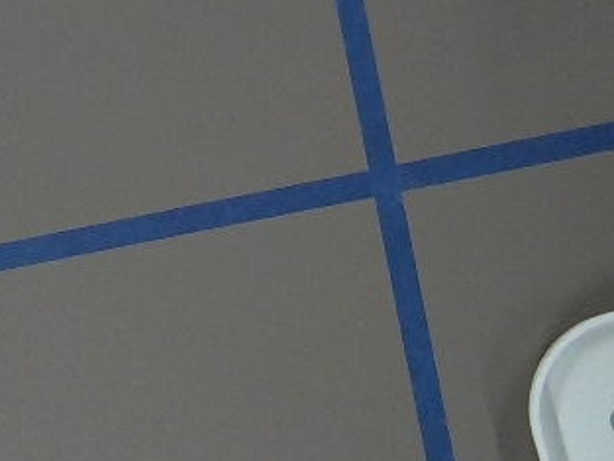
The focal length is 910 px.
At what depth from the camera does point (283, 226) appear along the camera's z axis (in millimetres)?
332

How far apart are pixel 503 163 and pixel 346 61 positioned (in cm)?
6.7

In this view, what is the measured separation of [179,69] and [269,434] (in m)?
0.14

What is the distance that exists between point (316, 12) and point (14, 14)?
0.11 meters

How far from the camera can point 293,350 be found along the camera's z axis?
333 millimetres

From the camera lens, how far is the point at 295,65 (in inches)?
12.96

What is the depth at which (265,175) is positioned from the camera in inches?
13.02

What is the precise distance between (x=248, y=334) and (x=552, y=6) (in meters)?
0.16

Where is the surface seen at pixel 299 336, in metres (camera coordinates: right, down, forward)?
(-0.003, 0.039, 0.333)

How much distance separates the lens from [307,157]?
0.33 m

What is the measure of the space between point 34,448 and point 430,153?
0.18 meters

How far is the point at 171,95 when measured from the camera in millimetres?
329

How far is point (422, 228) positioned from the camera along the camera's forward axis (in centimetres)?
33.2

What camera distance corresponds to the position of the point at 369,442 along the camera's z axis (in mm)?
335

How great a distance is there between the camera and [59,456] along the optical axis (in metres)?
0.33

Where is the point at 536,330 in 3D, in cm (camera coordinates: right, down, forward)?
(8.2, 3.6, 33.4)

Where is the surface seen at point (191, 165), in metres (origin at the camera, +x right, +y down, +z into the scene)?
(-0.042, -0.024, 0.330)

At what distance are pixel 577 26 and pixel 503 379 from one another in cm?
12.9
